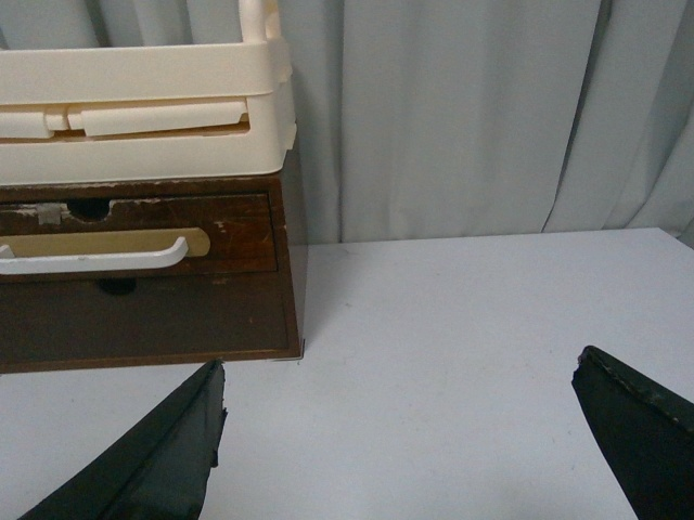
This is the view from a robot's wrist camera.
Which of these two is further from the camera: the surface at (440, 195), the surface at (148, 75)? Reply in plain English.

Of the two, the surface at (440, 195) and the surface at (148, 75), the farther is the surface at (440, 195).

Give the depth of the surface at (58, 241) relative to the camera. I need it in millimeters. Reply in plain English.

The surface at (58, 241) is at a depth of 376 millimetres.

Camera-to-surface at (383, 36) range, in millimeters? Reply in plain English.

From the viewpoint of this photo, the surface at (383, 36) is 525 millimetres away.

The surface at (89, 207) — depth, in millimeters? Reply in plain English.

The surface at (89, 207) appears at a camera distance of 366 millimetres.

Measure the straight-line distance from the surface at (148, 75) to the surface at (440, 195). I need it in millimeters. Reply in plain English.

Taking depth into account, the surface at (148, 75) and the surface at (440, 195) are 452 millimetres apart.

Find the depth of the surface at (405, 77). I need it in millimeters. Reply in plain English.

The photo places the surface at (405, 77) at a depth of 555 millimetres.

